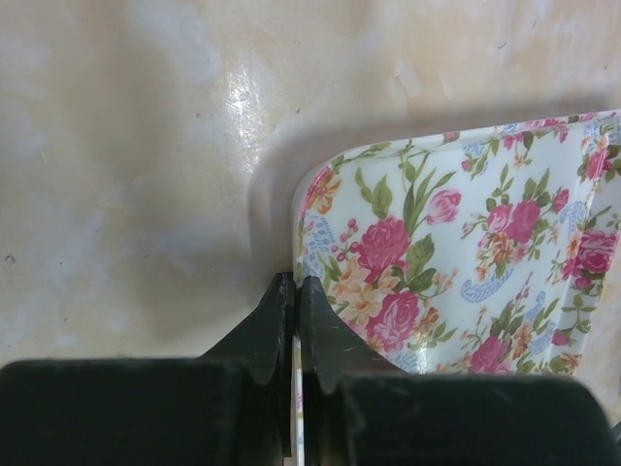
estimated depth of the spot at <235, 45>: 116 millimeters
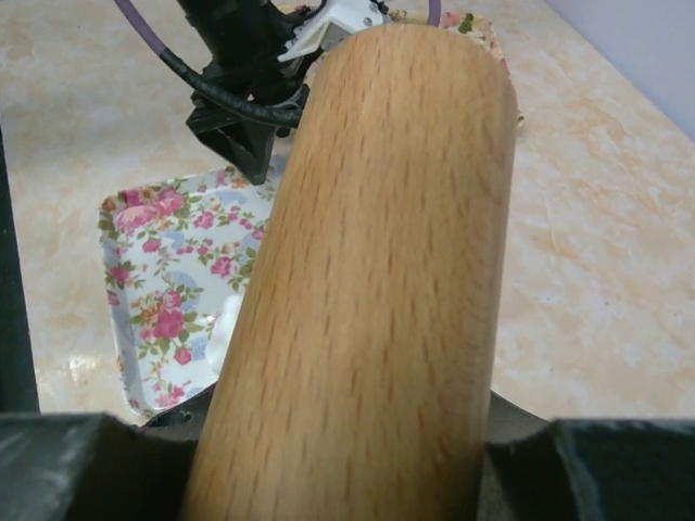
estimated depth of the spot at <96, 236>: 423 millimeters
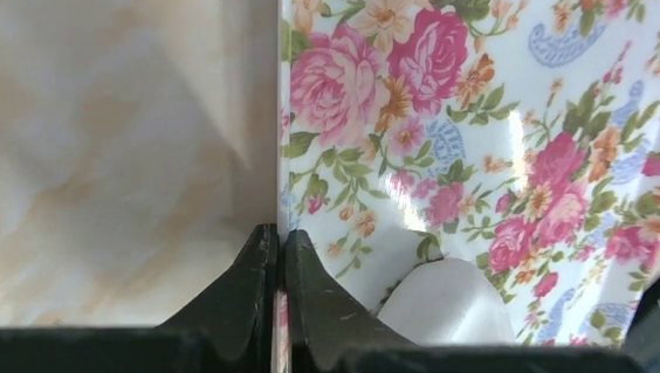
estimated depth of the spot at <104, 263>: 128 millimeters
